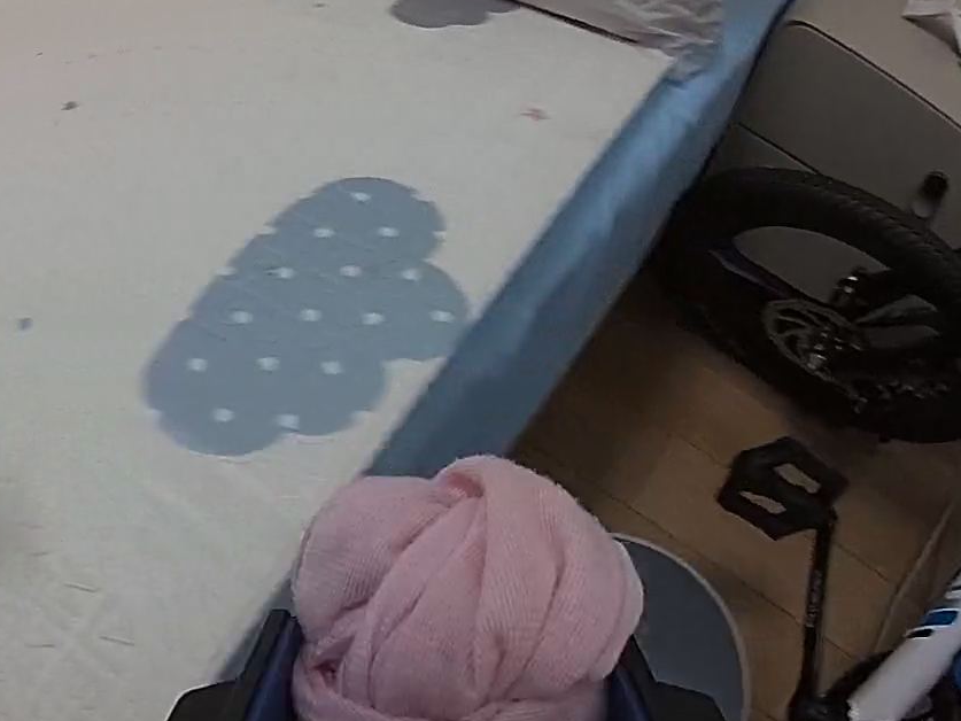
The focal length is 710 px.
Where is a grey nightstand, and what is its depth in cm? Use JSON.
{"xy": [882, 95], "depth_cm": 51.8}
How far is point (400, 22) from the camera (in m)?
0.39
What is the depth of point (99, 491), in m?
0.24
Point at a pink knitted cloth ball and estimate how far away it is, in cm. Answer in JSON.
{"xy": [457, 658], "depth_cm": 9.0}
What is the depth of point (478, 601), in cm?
9.4
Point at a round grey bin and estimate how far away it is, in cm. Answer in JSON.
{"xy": [687, 623], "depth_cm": 51.3}
